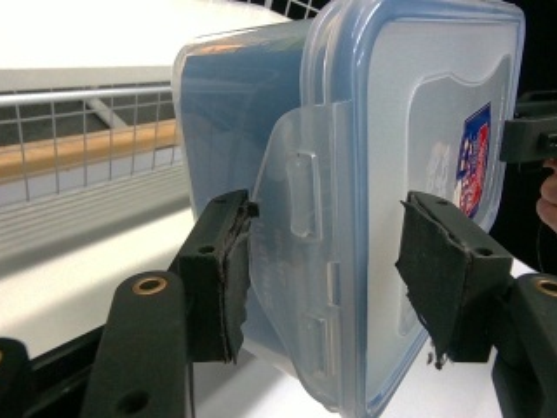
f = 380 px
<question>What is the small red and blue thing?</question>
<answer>It is a label on the lid of a plastic container.</answer>
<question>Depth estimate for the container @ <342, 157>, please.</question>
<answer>about 90 mm</answer>
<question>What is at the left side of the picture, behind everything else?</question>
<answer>A wire mesh rack</answer>
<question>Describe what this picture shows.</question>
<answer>A translucent plastic box with a clip-on lid is between the black jaws of a gripper, with a white surface and a wire rack behind it.</answer>
